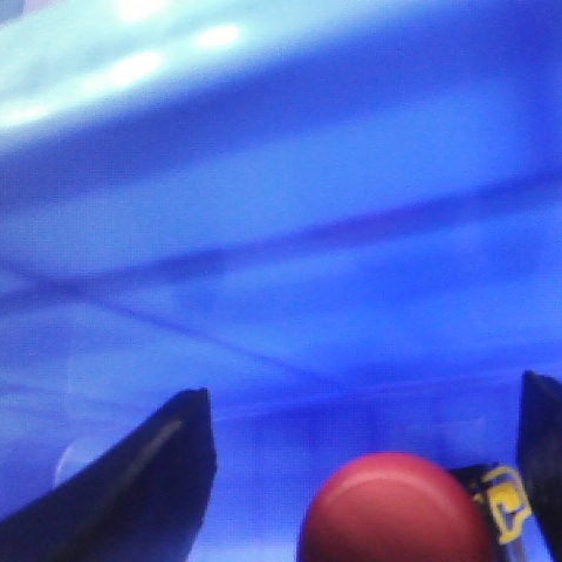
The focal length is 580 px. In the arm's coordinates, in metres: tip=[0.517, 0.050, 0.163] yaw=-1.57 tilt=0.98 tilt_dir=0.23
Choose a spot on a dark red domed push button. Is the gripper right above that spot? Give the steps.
Dark red domed push button: pixel (389, 506)
Going straight down, the gripper lands at: (368, 425)
Gap right in the picture ≈ 0.003 m
Gap up in the picture ≈ -0.015 m
Picture right, in the arm's axes = (cos(yaw), sin(yaw)) = (cos(-1.57), sin(-1.57)) = (0.001, -1.000)
Picture up, in the arm's axes = (-sin(yaw), cos(yaw)) = (1.000, 0.001)
Move = gap right × picture right + gap up × picture up = 0.003 × (0.001, -1.000) + (-0.015) × (1.000, 0.001) = (-0.015, -0.003) m
Goal = tip + move = (0.517, 0.050) + (-0.015, -0.003) = (0.502, 0.047) m
Distance to move = √((-0.015)² + (-0.003)²) = 0.015 m
Lined up (within 0.02 m)? 0.015 < 0.02, so yes
